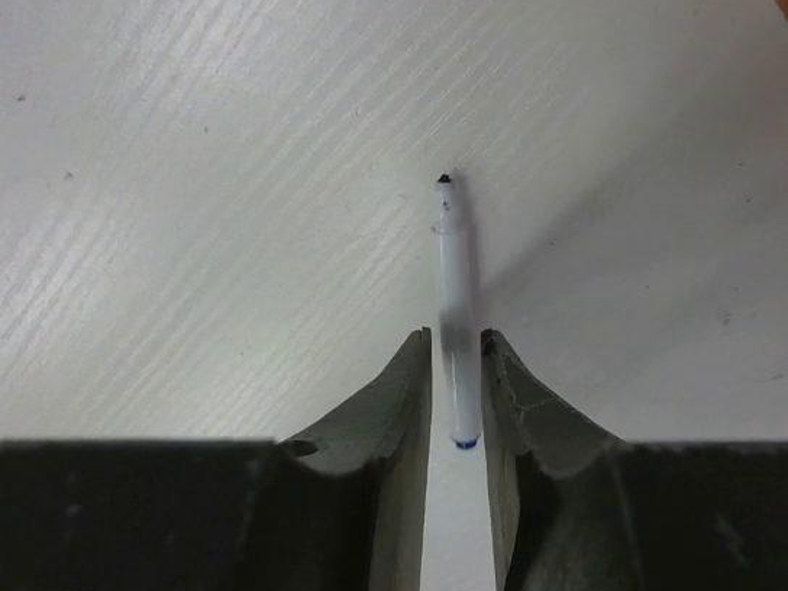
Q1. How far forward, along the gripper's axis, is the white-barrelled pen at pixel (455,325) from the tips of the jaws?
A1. 7mm.

